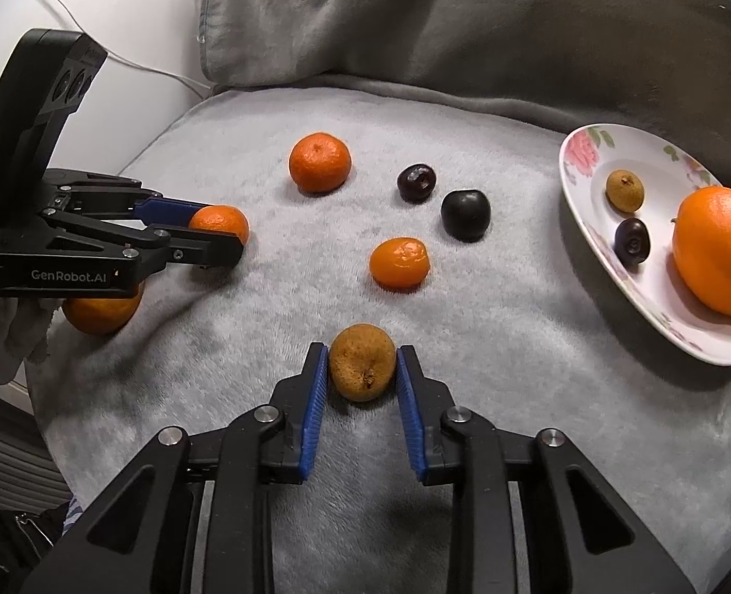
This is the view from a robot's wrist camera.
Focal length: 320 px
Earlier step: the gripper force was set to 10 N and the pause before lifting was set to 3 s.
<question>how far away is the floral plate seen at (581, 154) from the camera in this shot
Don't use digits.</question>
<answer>fifteen centimetres</answer>
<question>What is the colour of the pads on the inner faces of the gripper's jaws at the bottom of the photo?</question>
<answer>Blue</answer>
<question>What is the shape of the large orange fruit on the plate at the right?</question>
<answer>Round</answer>
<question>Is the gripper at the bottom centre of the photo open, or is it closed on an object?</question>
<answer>The gripper is closed on an object.</answer>
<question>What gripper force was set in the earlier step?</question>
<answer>10 N</answer>
